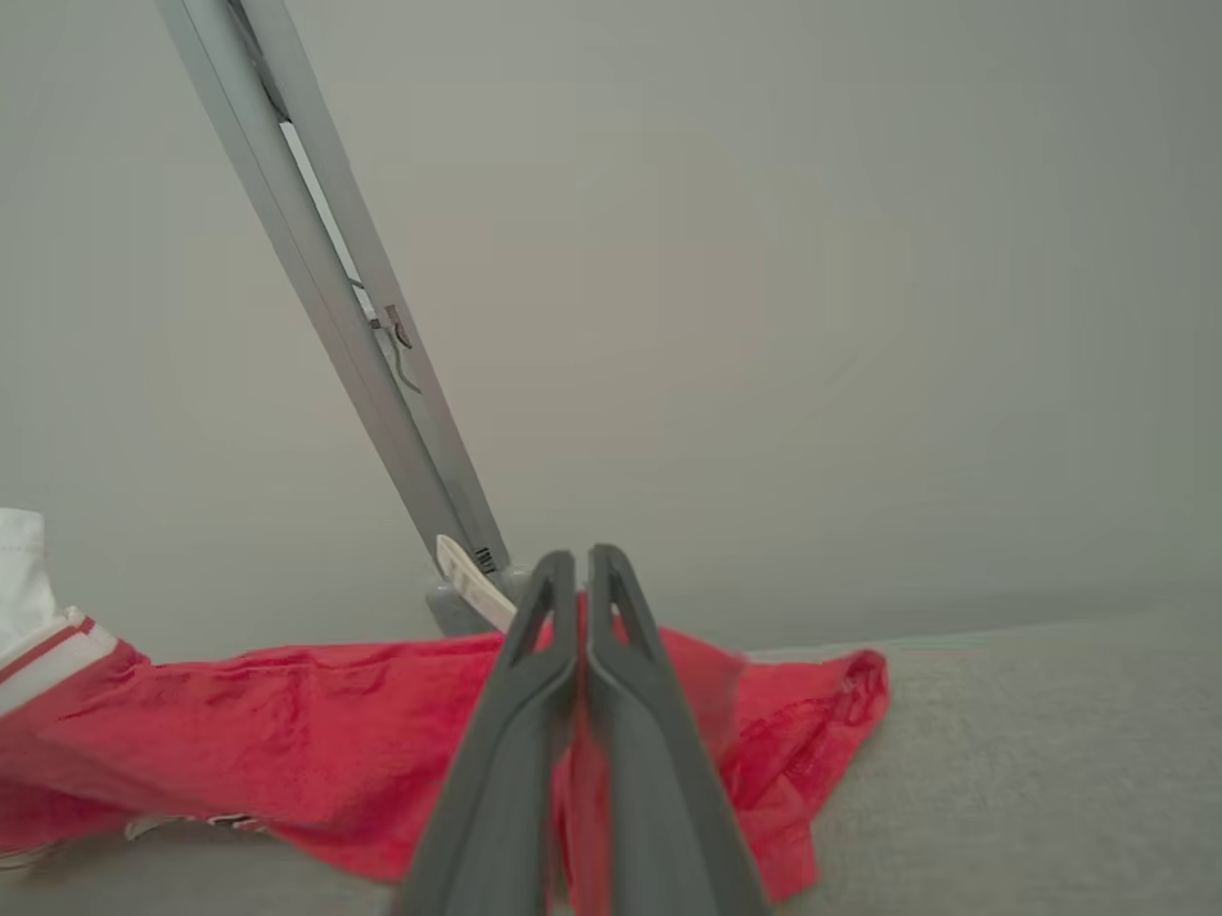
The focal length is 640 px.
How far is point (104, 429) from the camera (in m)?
0.567
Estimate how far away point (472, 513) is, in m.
0.564
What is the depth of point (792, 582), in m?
0.541
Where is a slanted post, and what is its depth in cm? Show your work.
Position in the image: (330, 296)
Edges: (301, 301), (391, 263)
Size in pixels = sqrt((391 - 301)**2 + (301 - 263)**2) = 98 px
Physical size ~ 7.4 cm
Depth = focal length * physical size / size in pixels = 640 * 7.4 / 98 = 48.3 cm
